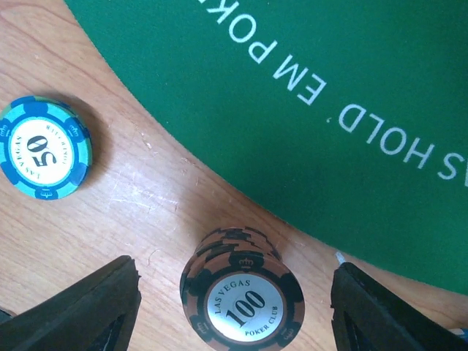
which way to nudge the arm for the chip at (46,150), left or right left
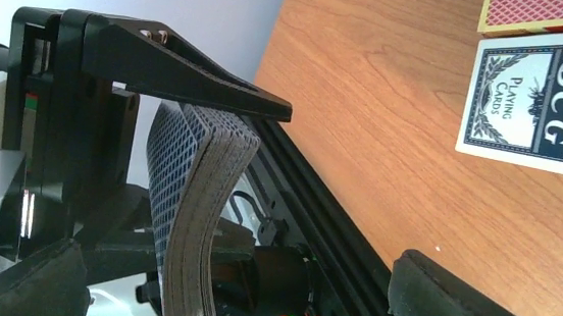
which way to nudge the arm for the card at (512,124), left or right right
